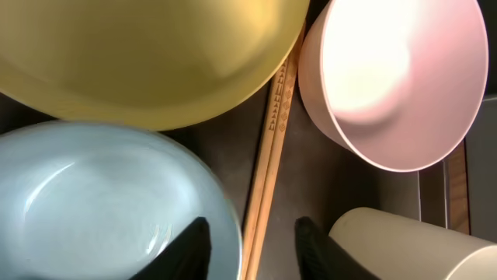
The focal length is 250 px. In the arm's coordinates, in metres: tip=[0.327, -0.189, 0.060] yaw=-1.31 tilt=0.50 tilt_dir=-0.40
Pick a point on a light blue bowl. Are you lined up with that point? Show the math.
Light blue bowl: at (101, 202)
Spot straight below the gripper: (229, 205)
Gap right in the picture ~ -0.063 m
Gap up in the picture ~ -0.004 m
Picture right, in the arm's axes = (cos(yaw), sin(yaw)) = (cos(-1.31), sin(-1.31)) = (0.258, -0.966)
Picture up, in the arm's axes = (-sin(yaw), cos(yaw)) = (0.966, 0.258)
Move = gap right * picture right + gap up * picture up = -0.063 * (0.258, -0.966) + (-0.004) * (0.966, 0.258) = (-0.020, 0.060) m
New position = tip + move = (0.327, -0.189) + (-0.020, 0.060) = (0.307, -0.129) m
Length of the move = sqrt((-0.020)**2 + 0.060**2) = 0.063 m
Lined up (within 0.02 m)? 0.063 >= 0.02, so no
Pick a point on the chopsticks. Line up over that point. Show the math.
Chopsticks: at (274, 132)
Spot straight below the gripper: (229, 205)
Gap right in the picture ~ 0.037 m
Gap up in the picture ~ 0.036 m
Picture right, in the arm's axes = (cos(yaw), sin(yaw)) = (cos(-1.31), sin(-1.31)) = (0.258, -0.966)
Picture up, in the arm's axes = (-sin(yaw), cos(yaw)) = (0.966, 0.258)
Move = gap right * picture right + gap up * picture up = 0.037 * (0.258, -0.966) + 0.036 * (0.966, 0.258) = (0.044, -0.026) m
New position = tip + move = (0.327, -0.189) + (0.044, -0.026) = (0.371, -0.215) m
Length of the move = sqrt(0.044**2 + (-0.026)**2) = 0.051 m
Lined up to begin with (within 0.02 m)? 0.051 >= 0.02, so no
